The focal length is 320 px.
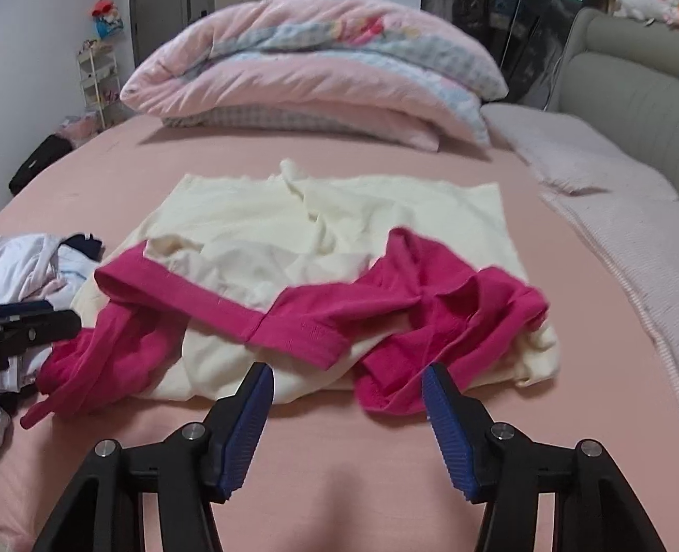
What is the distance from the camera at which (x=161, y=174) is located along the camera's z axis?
556mm

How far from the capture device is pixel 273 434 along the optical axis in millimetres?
204

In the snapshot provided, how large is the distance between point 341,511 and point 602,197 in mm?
612

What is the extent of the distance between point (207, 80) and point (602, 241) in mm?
863

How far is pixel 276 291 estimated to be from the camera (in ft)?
0.75

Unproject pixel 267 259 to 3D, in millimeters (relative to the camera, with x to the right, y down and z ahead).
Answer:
(-57, -13, 248)

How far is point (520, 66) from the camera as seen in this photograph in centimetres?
146.5

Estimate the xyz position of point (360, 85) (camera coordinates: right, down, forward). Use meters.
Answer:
(0.037, -0.369, 0.536)

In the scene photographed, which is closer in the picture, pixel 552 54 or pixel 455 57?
pixel 455 57

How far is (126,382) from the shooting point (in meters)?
0.19

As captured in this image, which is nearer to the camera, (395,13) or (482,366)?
(482,366)

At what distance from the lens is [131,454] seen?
64mm

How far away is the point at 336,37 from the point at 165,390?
72.0cm

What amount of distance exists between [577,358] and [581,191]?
0.42 m

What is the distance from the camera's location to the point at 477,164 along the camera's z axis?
57.5 cm

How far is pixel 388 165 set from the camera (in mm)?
545

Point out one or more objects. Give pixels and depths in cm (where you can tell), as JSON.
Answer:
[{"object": "grey padded headboard", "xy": [662, 96]}, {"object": "folded pink duvet", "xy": [310, 60], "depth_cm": 55.3}, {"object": "magenta garment", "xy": [299, 319], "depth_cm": 20.3}, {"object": "flat cream garment", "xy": [274, 215], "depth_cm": 40.5}, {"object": "pink bed sheet", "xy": [330, 443], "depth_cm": 19.9}]

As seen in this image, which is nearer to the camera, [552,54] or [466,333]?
[466,333]
